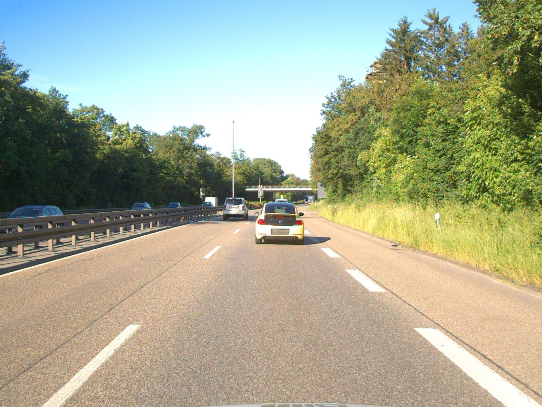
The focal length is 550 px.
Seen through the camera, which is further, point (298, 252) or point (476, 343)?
point (298, 252)

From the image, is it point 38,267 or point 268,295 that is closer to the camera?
point 268,295

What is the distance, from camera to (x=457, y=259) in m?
14.6

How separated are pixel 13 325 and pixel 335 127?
52.0 metres

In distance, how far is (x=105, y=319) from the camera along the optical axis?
6999 mm

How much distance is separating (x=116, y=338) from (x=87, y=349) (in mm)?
506

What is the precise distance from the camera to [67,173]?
6014 cm

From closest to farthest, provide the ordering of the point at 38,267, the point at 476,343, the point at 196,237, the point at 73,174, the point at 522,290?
the point at 476,343 → the point at 522,290 → the point at 38,267 → the point at 196,237 → the point at 73,174

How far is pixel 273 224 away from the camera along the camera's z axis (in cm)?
1856

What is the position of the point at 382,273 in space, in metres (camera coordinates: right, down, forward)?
(2.44, 1.46, 11.96)

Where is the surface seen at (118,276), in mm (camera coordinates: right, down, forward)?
(-3008, 1374, 10783)

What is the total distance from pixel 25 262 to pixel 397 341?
10185 mm

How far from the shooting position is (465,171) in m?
22.8

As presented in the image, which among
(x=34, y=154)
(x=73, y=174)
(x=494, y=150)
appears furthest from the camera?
(x=73, y=174)

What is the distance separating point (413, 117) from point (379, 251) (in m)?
16.7

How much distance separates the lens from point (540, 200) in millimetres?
13923

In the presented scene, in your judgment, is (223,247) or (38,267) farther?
(223,247)

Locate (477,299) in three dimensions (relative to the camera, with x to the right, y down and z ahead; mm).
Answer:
(3363, 1491, 8879)

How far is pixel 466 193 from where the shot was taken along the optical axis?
22330 millimetres

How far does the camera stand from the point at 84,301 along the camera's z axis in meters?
8.27

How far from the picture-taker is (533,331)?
6.67 meters

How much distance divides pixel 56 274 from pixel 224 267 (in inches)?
141

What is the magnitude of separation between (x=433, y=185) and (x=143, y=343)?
2380 cm
